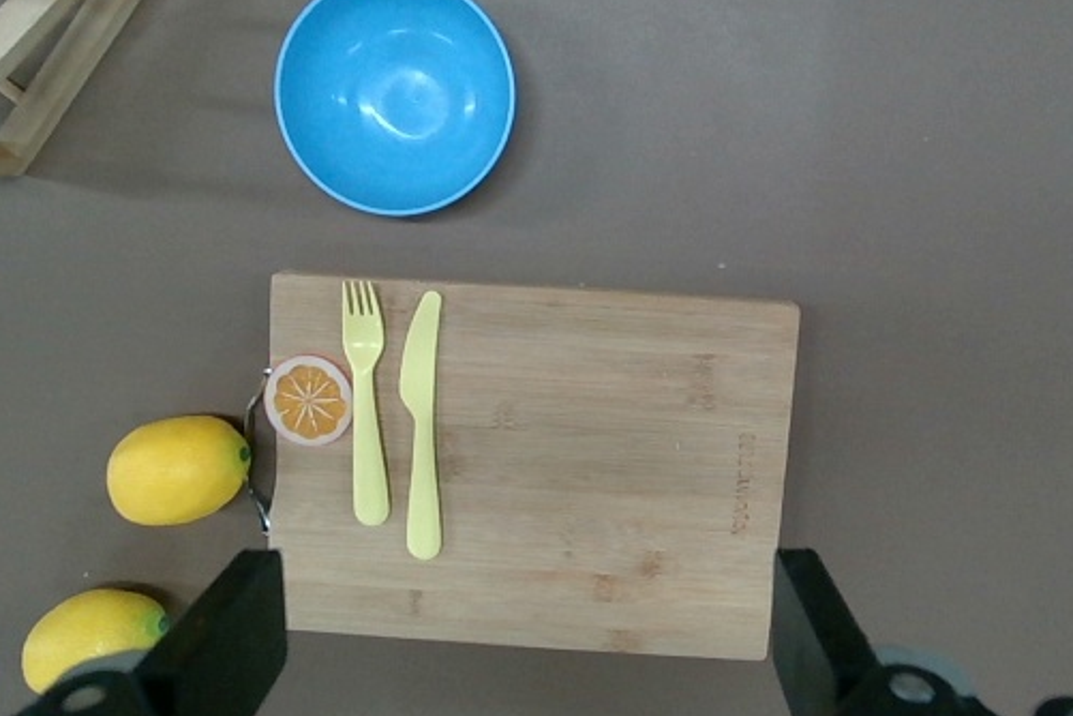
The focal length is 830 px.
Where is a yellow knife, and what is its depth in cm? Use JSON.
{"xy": [420, 341], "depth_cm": 51.9}
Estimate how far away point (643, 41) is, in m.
0.512
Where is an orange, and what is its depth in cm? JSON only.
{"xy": [307, 395], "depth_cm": 52.3}
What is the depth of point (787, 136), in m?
0.517
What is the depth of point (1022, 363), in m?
0.531
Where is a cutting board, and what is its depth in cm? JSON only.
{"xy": [615, 425], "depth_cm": 52.5}
